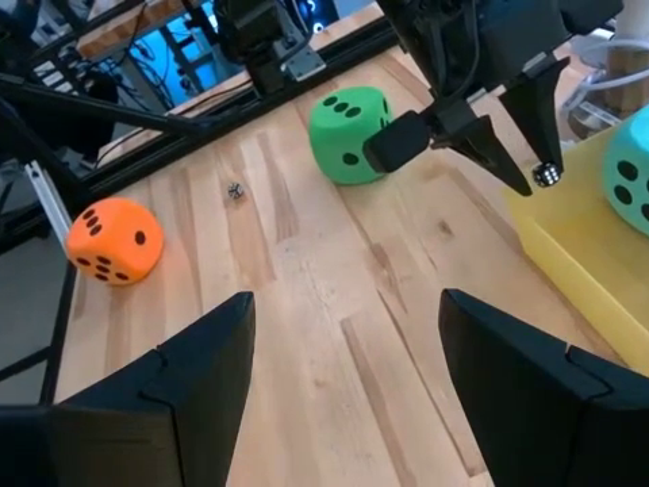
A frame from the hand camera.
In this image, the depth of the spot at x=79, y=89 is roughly 1.626 metres.
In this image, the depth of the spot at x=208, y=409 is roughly 0.073 metres.
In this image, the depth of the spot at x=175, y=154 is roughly 0.694 metres.
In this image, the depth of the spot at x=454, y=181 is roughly 0.455 metres.
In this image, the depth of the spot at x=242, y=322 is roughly 0.090 metres.
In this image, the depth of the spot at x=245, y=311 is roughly 0.093 metres.
